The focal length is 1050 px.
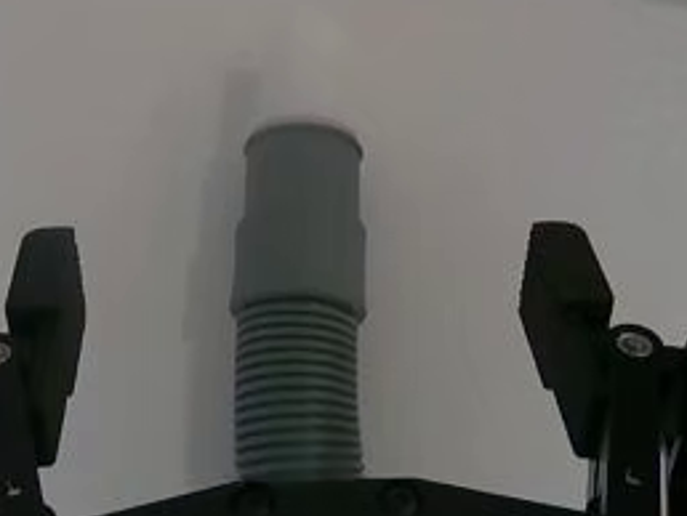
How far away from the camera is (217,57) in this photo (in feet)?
0.82

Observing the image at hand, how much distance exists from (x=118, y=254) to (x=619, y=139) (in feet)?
0.39

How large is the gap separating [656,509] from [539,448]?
0.321ft

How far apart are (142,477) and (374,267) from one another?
0.07 metres

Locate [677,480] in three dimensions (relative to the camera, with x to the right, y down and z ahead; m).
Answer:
(0.041, 0.027, 0.135)

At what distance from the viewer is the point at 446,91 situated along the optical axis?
0.25m

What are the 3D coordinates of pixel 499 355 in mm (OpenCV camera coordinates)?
(33, 20, 230)

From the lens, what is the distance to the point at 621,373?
146 millimetres

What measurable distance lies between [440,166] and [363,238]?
0.098 ft

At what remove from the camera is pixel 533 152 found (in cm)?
24.4

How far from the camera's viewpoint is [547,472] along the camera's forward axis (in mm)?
223

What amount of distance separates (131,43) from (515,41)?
0.307 ft

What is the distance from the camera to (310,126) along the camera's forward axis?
0.752ft

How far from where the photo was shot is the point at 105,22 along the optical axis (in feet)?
0.83

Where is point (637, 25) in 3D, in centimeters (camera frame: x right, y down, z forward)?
(7.1, -5.7, 25.5)

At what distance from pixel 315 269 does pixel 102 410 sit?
55 millimetres

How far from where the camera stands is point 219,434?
0.22 meters

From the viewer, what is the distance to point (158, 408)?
0.22 m
